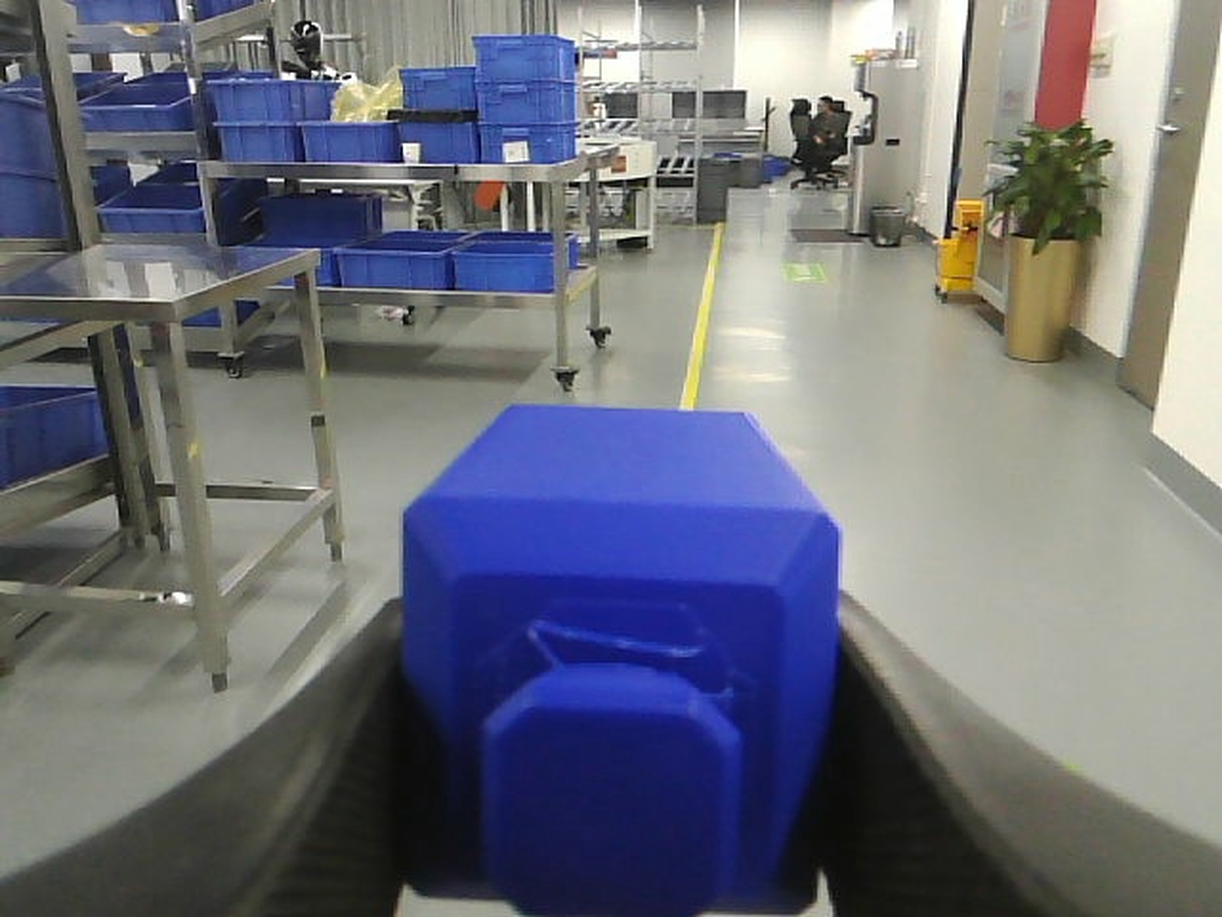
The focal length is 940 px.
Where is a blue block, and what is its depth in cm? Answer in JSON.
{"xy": [592, 535], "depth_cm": 9.4}
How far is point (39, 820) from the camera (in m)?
1.525
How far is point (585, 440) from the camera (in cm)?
12.0
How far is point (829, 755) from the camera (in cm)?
10.1
